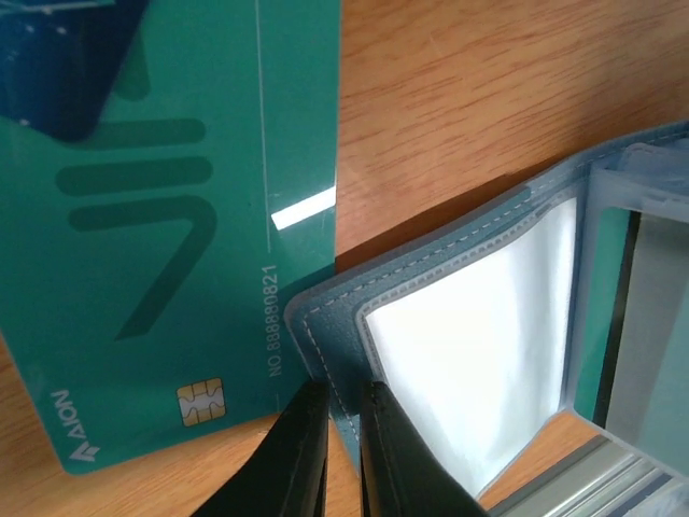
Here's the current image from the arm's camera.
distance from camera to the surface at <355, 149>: 0.072 metres
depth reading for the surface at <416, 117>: 0.074 metres
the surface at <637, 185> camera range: 0.089 metres
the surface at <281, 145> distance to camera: 0.066 metres
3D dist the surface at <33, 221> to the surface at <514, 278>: 0.094 metres
